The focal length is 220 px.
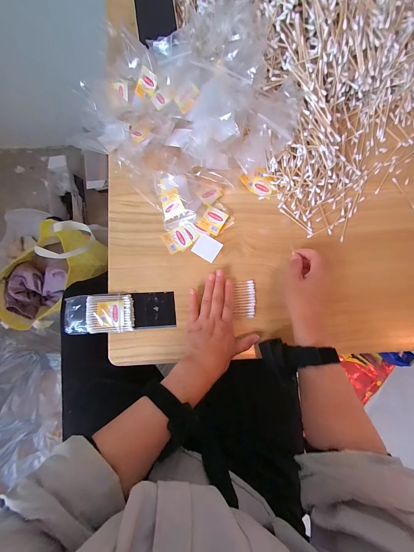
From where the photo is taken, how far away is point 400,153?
412 millimetres

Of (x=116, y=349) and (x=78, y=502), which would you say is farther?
(x=116, y=349)

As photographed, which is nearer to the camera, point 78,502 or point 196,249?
point 78,502

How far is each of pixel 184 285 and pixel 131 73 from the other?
392 millimetres

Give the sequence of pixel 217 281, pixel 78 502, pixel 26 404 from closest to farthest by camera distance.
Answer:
pixel 78 502 < pixel 217 281 < pixel 26 404

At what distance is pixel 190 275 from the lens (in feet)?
1.270

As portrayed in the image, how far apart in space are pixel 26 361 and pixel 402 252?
100.8cm

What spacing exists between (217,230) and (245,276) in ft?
0.305

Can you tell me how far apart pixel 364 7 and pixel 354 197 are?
0.848 feet

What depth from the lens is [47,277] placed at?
2.249 feet

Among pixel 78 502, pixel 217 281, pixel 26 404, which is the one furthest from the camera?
pixel 26 404

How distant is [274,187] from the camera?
1.307ft

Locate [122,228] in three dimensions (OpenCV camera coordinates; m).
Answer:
(-0.147, -0.083, 0.392)

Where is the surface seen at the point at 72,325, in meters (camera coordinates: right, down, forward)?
(-0.222, 0.081, 0.369)

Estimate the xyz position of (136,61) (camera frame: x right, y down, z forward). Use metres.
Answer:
(-0.123, -0.372, 0.389)

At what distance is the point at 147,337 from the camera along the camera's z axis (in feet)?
1.223

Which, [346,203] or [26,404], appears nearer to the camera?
[346,203]

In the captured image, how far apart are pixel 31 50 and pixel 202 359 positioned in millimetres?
1528

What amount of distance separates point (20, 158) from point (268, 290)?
1.150 m

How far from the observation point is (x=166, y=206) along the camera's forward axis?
38.1 cm

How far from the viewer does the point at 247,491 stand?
11.03 inches

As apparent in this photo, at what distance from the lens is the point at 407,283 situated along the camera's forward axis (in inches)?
15.64

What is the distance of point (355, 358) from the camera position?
875mm
